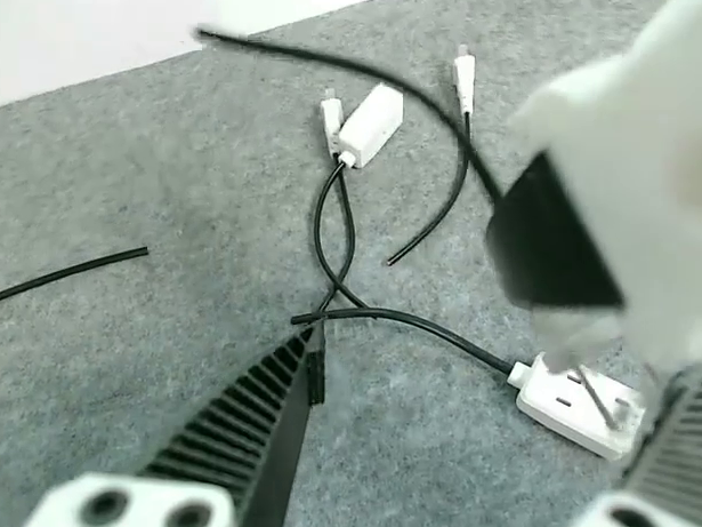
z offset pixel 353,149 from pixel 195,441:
232 mm
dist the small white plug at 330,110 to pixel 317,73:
68 mm
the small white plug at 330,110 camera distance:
344 mm
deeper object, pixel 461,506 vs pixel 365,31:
pixel 365,31
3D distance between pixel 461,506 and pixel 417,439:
34 mm
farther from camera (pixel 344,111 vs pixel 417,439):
pixel 344,111
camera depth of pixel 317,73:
396 mm
